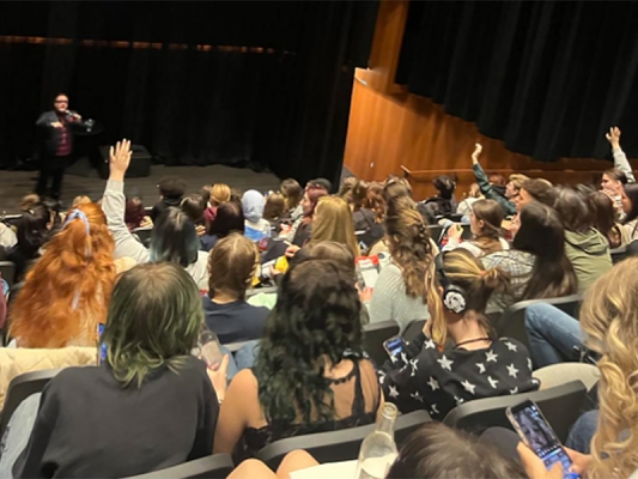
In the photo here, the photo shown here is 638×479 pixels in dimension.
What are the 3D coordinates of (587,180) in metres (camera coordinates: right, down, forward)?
(3.30, -0.73, 8.74)

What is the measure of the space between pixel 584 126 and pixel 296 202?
3.72 m

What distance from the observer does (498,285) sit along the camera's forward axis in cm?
228

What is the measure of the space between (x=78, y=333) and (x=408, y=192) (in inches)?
98.5

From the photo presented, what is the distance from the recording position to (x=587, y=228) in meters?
3.51

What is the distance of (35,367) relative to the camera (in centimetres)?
228

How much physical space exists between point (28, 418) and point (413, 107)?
884 centimetres

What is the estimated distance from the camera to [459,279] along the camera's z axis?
7.37 ft

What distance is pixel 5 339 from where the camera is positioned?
3.00 metres

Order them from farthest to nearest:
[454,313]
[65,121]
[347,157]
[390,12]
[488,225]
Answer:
[347,157]
[390,12]
[65,121]
[488,225]
[454,313]

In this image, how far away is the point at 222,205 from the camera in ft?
13.7

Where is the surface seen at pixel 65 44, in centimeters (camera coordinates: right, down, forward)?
(-306, -235, 842)

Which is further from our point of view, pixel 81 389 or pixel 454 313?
pixel 454 313

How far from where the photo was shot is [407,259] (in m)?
3.07

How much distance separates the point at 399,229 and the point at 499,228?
0.80 m

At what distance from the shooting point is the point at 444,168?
31.9 ft

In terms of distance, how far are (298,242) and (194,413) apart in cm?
262

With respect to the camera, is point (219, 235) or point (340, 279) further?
point (219, 235)

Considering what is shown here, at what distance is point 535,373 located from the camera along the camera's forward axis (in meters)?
2.55

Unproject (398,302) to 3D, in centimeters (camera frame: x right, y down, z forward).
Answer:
(34, 27, 306)

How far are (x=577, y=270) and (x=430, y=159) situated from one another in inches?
261

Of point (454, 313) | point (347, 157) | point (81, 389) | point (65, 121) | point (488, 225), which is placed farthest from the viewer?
point (347, 157)
